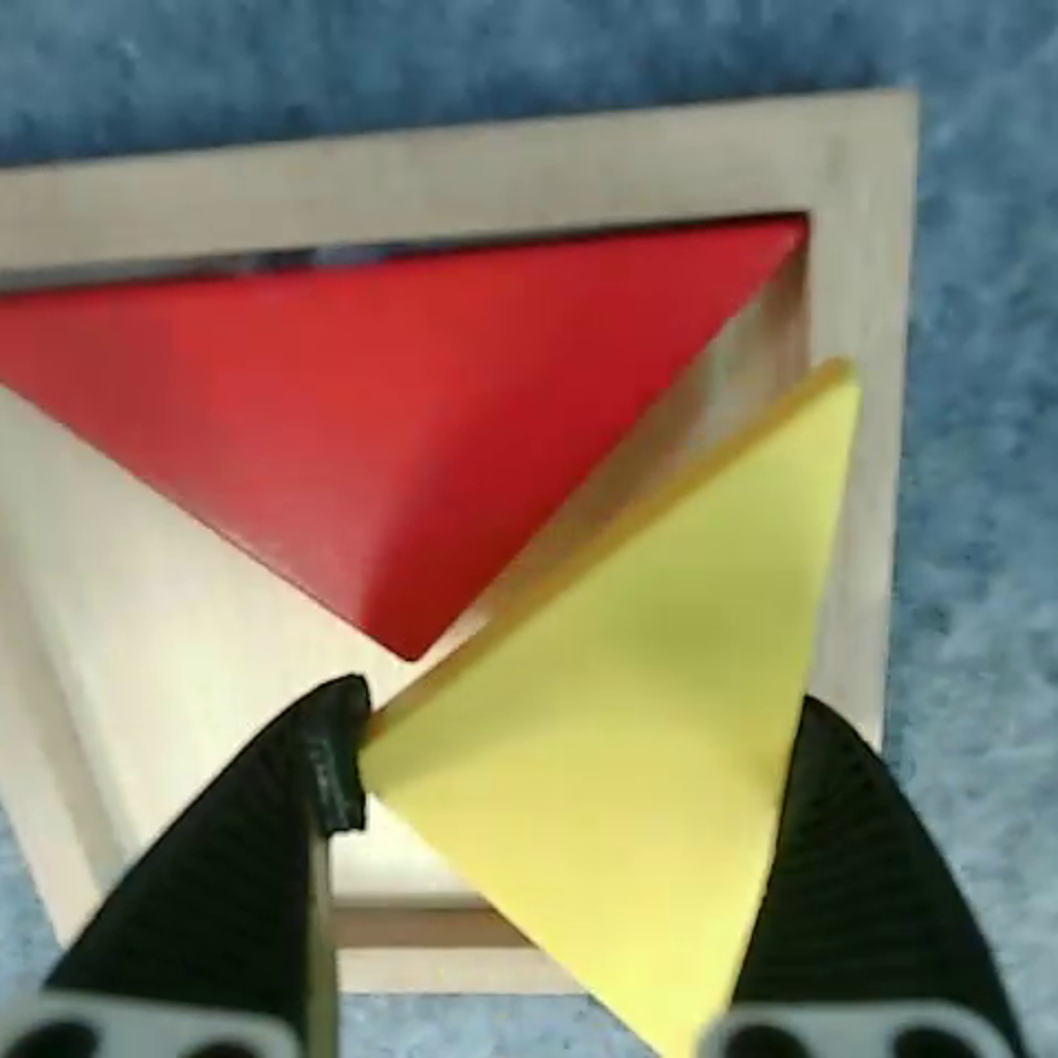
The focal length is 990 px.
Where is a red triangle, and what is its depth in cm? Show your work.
Location: (380, 428)
Endpoints: (361, 266), (400, 652)
Span in pixels = √((400 − 361)² + (652 − 266)²) = 388 px
Physical span ≈ 4.6 cm
Depth = focal length × physical span / span in pixels = 990 × 4.6 / 388 = 11.7 cm
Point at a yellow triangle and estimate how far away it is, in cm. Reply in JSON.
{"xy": [589, 759], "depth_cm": 10.7}
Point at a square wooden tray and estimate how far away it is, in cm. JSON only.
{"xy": [120, 649], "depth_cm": 13.6}
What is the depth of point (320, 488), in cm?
11.3
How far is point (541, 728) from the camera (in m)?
0.106
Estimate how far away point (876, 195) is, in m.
0.098
